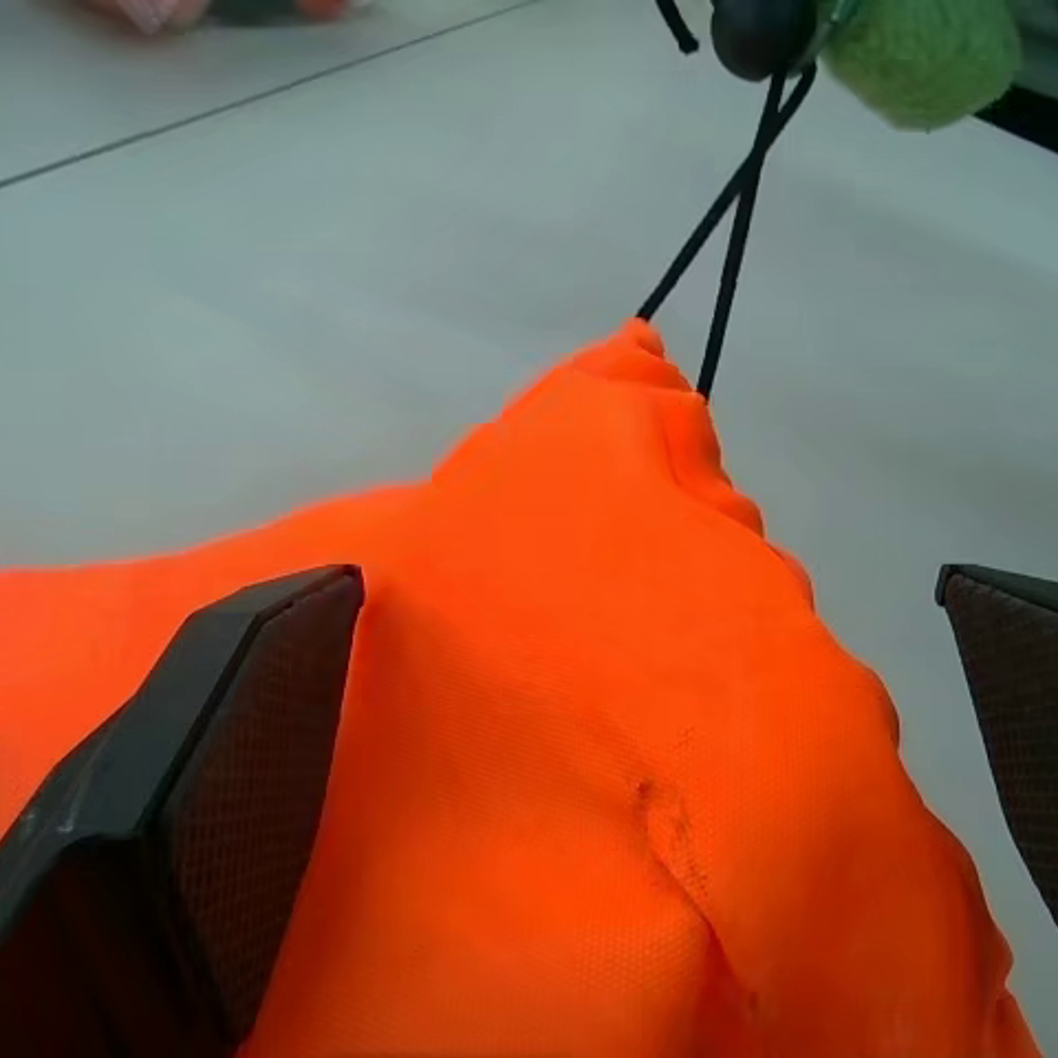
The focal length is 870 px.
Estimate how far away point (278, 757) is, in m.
0.08
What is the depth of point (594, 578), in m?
0.10
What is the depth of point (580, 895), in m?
0.08
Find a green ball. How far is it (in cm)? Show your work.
Position in the image: (929, 65)
Edges: (827, 65), (1019, 65)
Size in the image = 1019 - 827 = 192 px
True size: about 3.4 cm
Distance = focal length * true size / size in the image = 870 * 3.4 / 192 = 15.4 cm
